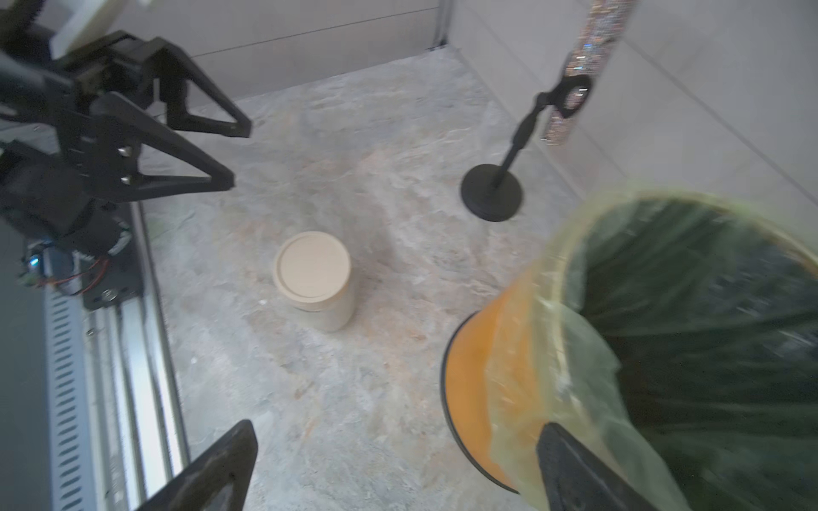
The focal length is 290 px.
the lid at column 313, row 263 distance from fingertips	9.6 in
